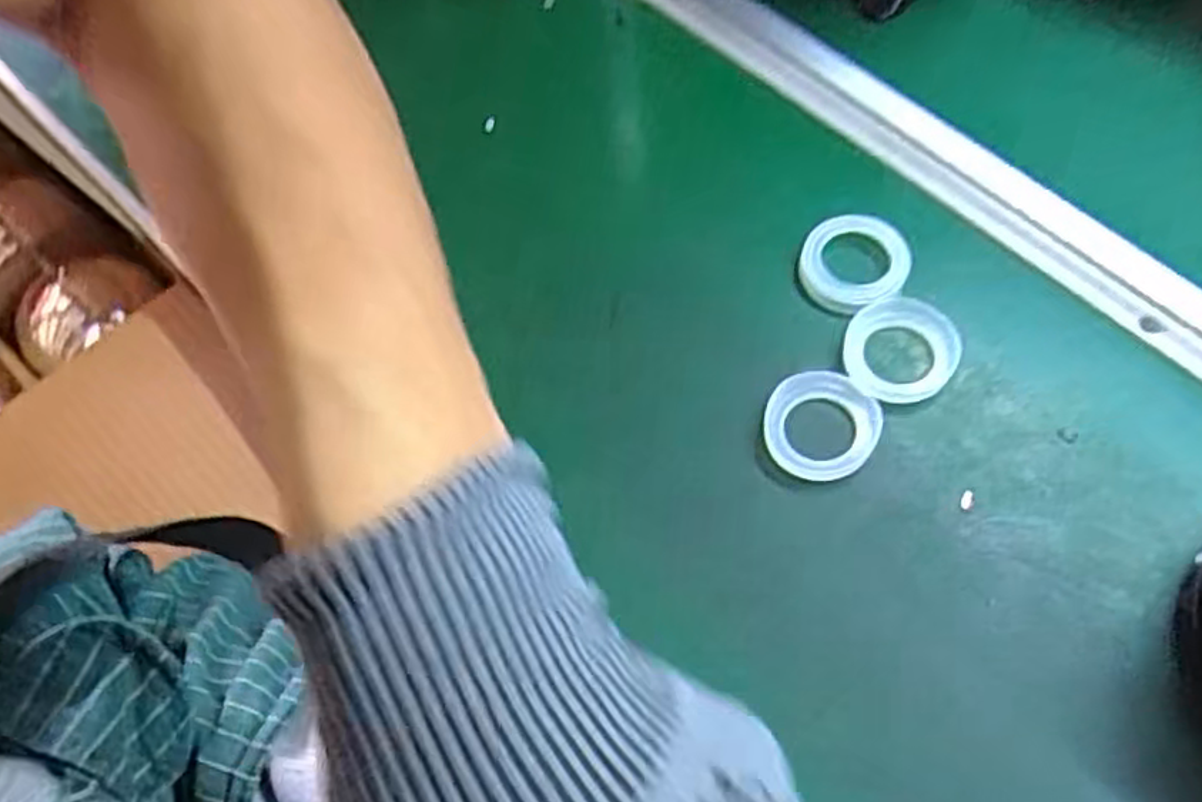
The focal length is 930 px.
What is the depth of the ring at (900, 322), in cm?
48.7
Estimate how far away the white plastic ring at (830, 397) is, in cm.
47.4
